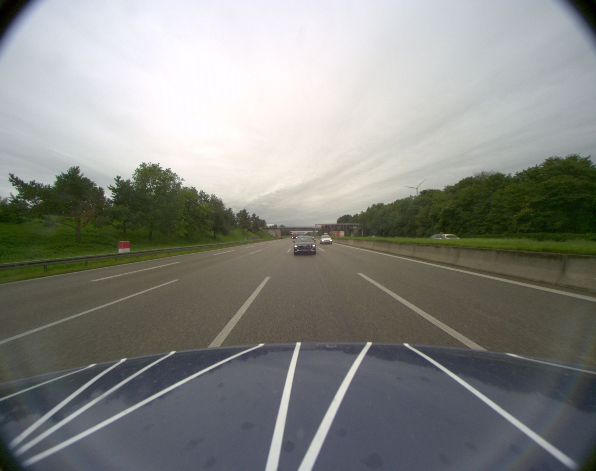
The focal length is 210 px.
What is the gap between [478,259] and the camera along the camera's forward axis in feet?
25.9

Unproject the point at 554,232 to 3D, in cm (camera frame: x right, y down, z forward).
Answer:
(3947, -84, 3235)

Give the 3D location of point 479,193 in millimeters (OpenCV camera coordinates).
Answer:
(38372, -9425, 44606)

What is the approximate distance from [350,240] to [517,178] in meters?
38.8

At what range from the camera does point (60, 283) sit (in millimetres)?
8884

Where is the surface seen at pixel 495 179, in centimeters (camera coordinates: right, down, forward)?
(4183, -1236, 4452)

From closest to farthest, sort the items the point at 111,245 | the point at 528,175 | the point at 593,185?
1. the point at 111,245
2. the point at 593,185
3. the point at 528,175

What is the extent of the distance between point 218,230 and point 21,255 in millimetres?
41847

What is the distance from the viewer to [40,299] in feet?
21.3

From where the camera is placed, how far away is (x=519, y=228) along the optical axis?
3471cm

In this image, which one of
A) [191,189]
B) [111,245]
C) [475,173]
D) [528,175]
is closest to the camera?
[111,245]

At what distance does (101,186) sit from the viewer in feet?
162

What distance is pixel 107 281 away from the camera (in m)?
8.93

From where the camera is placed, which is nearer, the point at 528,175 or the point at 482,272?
the point at 482,272

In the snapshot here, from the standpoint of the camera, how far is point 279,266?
11430 mm

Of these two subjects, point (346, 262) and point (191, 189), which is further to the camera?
point (191, 189)

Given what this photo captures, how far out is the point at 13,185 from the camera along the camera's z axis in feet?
63.9

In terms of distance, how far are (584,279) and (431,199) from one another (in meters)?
73.5

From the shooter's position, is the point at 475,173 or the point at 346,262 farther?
the point at 475,173

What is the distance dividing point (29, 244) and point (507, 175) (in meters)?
75.1

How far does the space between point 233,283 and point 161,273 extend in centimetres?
537

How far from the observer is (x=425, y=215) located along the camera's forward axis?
61.2 metres

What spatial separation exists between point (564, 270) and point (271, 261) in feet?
39.7
